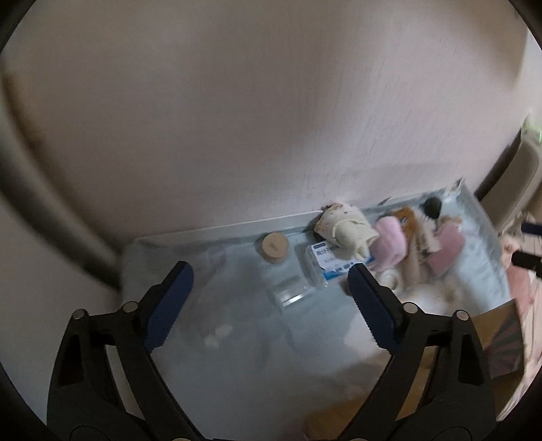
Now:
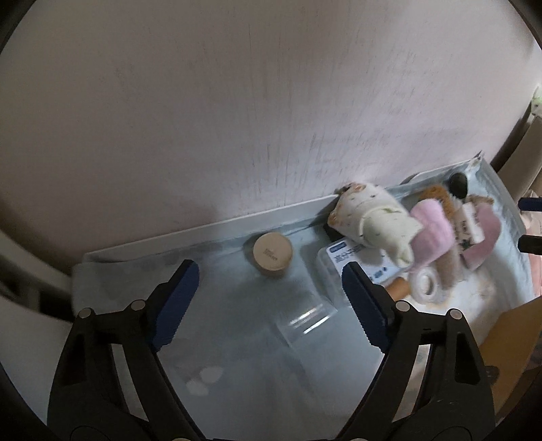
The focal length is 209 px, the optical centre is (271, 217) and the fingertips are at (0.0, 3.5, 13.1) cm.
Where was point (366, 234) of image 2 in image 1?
[337, 237]
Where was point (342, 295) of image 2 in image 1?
[322, 281]
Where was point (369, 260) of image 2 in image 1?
[341, 256]
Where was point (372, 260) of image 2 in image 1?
[343, 256]
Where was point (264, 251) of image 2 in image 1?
[269, 244]
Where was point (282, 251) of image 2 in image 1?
[282, 245]
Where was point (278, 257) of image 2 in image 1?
[278, 249]
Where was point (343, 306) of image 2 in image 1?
[323, 289]
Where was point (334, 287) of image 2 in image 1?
[316, 274]
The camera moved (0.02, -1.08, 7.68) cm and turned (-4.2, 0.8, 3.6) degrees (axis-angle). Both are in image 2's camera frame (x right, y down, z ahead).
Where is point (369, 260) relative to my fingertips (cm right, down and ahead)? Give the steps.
Same point in image 1: (341, 256)
Lens distortion: too large to triangulate
Estimated depth ≈ 15.6 cm
Right of the camera ≈ 8.1 cm
Down from the camera ≈ 3.5 cm
Offset = (right, down, depth) − fingertips = (8.1, 3.5, 15.6) − (0.0, 3.5, 13.1) = (8.1, 0.0, 2.5) cm
Between the fingers? no
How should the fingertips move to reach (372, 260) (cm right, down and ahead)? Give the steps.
Same point in image 1: (343, 256)
Lens distortion: too large to triangulate
Estimated depth ≈ 15.7 cm
Right of the camera ≈ 8.4 cm
Down from the camera ≈ 3.5 cm
Offset = (right, down, depth) − fingertips = (8.4, 3.5, 15.7) − (0.0, 3.5, 13.1) = (8.4, 0.0, 2.6) cm
Between the fingers? no
